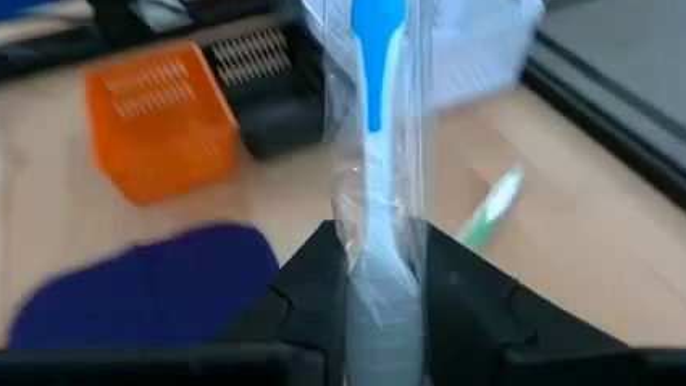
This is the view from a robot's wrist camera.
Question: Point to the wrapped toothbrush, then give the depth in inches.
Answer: (370, 68), 4 inches

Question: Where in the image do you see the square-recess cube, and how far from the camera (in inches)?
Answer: no square-recess cube in view

